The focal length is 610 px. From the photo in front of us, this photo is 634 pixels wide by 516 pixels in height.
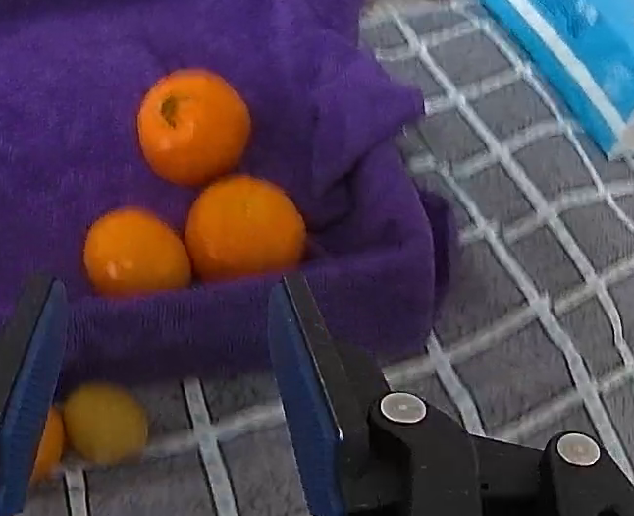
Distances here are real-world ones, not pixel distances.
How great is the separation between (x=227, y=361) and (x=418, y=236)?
2.80 inches

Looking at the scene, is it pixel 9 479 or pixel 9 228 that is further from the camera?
pixel 9 228

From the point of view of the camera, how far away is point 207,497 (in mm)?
169

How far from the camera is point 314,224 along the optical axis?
0.742 ft

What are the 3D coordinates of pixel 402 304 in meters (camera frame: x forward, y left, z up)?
(0.193, -0.028, -0.015)

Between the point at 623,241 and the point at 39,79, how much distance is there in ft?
0.901

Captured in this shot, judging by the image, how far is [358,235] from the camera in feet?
0.708

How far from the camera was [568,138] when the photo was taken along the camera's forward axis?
270 mm

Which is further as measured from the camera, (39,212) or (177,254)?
(39,212)

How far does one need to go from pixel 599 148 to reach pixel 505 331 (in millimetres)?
124

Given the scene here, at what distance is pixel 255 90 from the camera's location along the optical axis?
0.265 metres

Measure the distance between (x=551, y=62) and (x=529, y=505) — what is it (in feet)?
0.874

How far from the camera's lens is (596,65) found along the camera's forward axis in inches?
10.39

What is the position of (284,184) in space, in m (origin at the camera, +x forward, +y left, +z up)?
(0.234, 0.013, 0.028)

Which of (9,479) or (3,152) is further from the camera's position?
(3,152)

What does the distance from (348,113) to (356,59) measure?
2.9 cm

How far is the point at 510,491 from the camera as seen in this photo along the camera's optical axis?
7.7cm

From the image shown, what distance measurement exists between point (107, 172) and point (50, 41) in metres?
0.097

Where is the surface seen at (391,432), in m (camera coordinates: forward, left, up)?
(0.081, -0.011, -0.024)

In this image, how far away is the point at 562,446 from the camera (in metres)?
0.080

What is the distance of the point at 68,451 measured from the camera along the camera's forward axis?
169 millimetres

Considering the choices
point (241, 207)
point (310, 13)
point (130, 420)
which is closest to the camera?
point (130, 420)

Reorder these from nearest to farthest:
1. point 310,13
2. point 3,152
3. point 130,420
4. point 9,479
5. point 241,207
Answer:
point 9,479, point 130,420, point 241,207, point 3,152, point 310,13
